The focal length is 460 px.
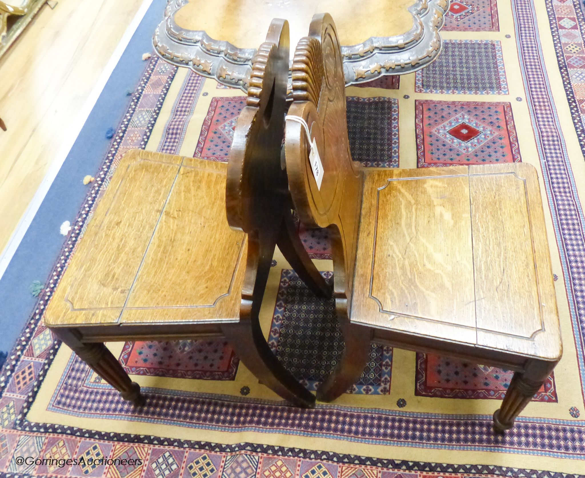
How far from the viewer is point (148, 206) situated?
1.34m

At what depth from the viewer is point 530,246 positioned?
3.76 ft

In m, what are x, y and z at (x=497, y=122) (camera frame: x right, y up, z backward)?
(0.95, 0.54, -2.12)

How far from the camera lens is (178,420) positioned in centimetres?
150

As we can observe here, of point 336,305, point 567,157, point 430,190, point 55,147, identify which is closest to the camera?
point 336,305

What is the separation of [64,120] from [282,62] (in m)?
1.93

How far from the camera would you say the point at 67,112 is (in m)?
2.50

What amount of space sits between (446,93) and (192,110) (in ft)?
4.17

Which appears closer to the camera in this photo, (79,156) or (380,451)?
(380,451)

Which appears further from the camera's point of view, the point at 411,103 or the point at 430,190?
the point at 411,103

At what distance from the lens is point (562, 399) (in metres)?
1.43

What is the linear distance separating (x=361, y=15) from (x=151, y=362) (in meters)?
1.36

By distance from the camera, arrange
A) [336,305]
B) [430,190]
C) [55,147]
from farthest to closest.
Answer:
[55,147] > [430,190] > [336,305]

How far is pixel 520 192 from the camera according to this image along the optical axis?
123cm

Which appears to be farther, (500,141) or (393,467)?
(500,141)

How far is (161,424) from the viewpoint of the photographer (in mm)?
1501

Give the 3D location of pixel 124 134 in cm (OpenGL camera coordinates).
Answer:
(-84, 52, -230)

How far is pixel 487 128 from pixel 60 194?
1.99 metres

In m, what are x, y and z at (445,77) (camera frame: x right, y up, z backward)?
(0.77, 0.81, -2.32)

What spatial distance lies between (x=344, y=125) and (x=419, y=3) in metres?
0.57

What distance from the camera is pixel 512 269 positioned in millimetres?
1115

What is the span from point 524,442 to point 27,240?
2.03 m

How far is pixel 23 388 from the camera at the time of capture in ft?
5.27
